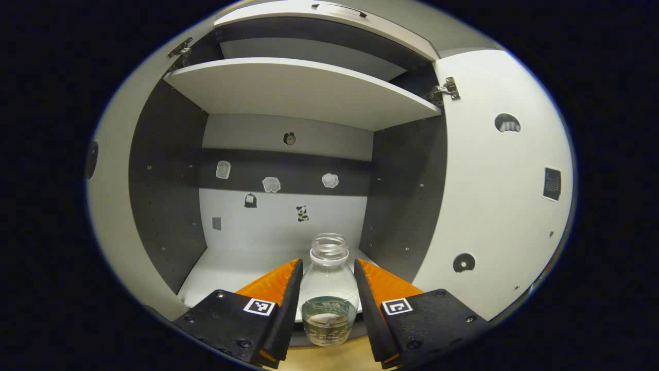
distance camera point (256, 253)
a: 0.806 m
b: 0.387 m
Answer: b: 0.387 m
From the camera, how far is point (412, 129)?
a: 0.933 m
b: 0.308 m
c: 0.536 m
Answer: b: 0.308 m
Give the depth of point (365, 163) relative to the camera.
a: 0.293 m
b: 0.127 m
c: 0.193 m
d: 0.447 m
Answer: d: 0.447 m
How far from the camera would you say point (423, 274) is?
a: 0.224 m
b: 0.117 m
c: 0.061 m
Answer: a: 0.224 m
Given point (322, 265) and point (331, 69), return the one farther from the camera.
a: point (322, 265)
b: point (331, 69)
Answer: b: point (331, 69)
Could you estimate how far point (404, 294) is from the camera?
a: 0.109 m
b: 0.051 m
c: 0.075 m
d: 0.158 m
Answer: c: 0.075 m
